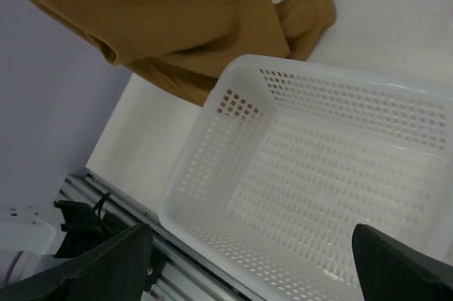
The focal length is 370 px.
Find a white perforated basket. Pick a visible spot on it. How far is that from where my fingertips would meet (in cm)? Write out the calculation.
Where the fingertips would meet: pixel (251, 229), depth ≈ 14.9 cm
White perforated basket: pixel (302, 151), depth ≈ 52.9 cm
Ahead = object depth − fingertip depth = 52.9 − 14.9 = 38.0 cm
Right of the fingertips ≈ 7.0 cm
Down from the fingertips ≈ -6.2 cm
Straight-line distance = √(ahead² + right² + down²) = √(38.0² + 7.0² + (-6.2)²) = 39.1 cm
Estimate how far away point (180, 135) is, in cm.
68.4
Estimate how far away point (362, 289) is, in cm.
13.5
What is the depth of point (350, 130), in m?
0.491
